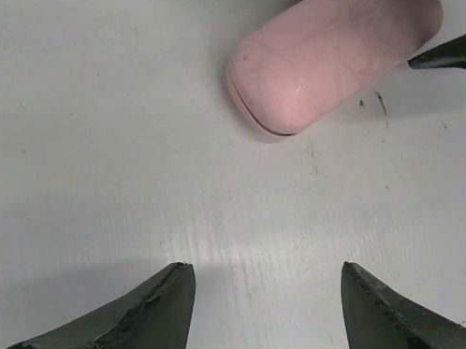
Looking at the image, does the pink case at pixel 307,61 sit to the right of the end effector? Yes or no?

yes

How far is the pink case at pixel 307,61 in front of your fingers, counting only the direction they point?

approximately 142 millimeters

